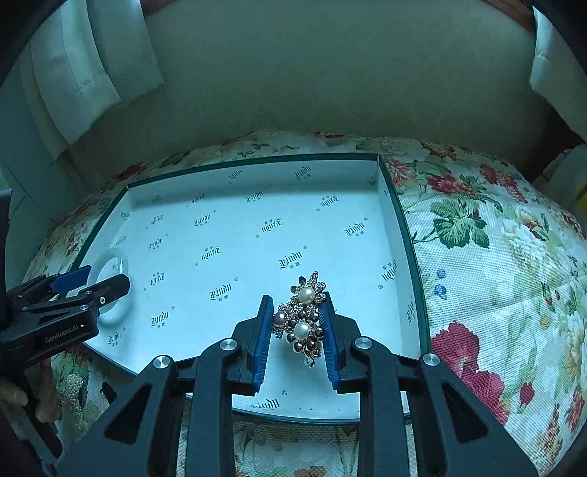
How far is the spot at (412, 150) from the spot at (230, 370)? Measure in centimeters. 36.4 centimeters
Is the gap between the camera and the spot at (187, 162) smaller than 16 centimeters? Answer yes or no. no
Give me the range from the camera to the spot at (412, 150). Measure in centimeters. 29.7 centimeters
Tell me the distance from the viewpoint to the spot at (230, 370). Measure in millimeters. 66 millimeters
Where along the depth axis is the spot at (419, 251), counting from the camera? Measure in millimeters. 164 millimeters
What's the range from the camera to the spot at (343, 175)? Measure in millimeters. 213 millimeters
